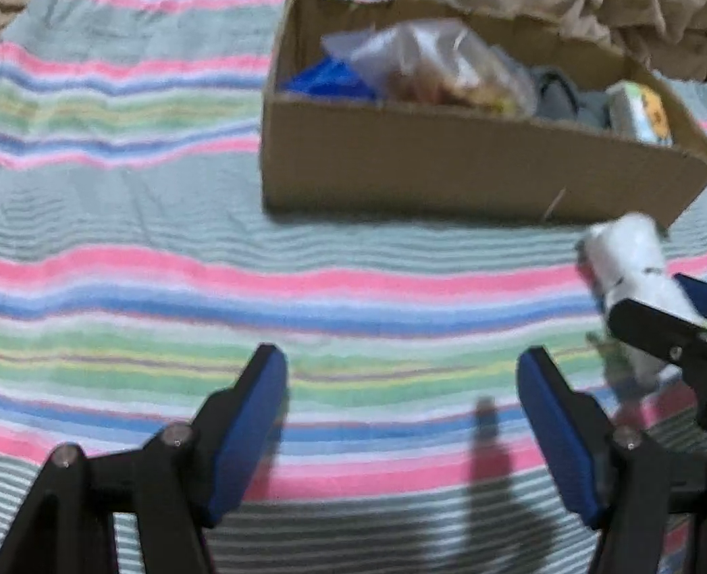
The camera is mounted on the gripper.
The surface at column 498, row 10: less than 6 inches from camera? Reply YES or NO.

NO

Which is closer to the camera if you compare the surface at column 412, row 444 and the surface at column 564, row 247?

The surface at column 412, row 444

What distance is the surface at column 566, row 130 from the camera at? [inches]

5.7 inches

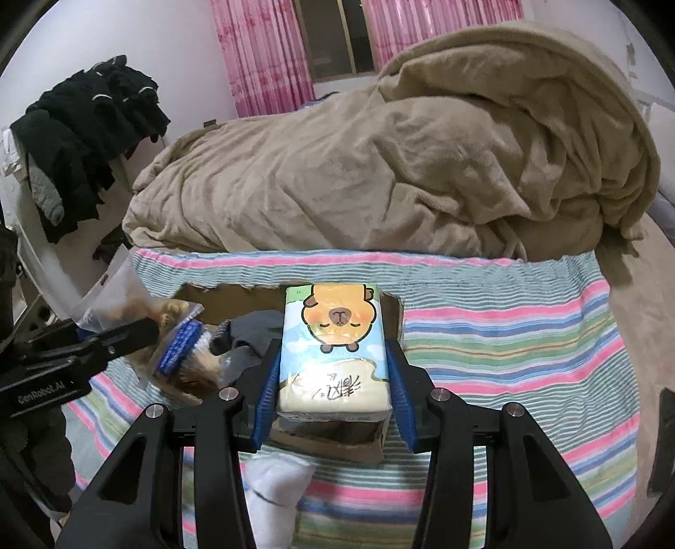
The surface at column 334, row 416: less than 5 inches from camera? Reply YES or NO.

YES

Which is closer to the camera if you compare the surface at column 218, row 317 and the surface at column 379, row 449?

The surface at column 379, row 449

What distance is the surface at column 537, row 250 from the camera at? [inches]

11.4 inches

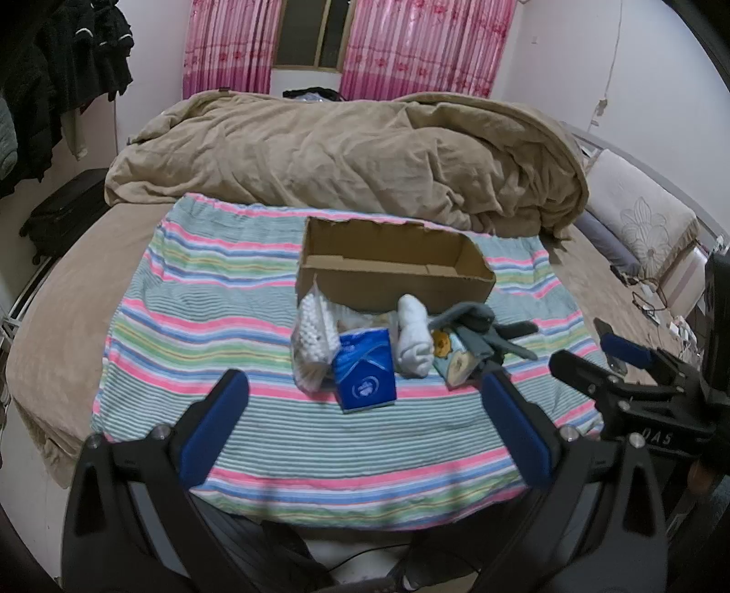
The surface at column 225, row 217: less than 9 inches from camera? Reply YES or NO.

NO

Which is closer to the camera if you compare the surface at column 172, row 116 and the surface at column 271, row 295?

The surface at column 271, row 295

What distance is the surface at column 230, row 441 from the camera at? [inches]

8.4 inches

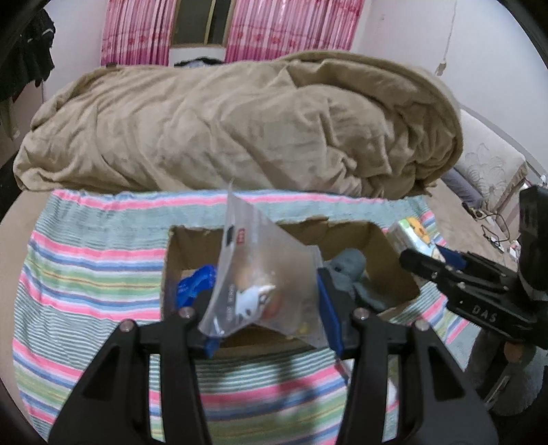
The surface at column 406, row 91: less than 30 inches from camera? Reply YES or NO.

YES

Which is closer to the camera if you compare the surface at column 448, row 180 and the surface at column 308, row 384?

The surface at column 308, row 384

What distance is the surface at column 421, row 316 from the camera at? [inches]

9.1 inches

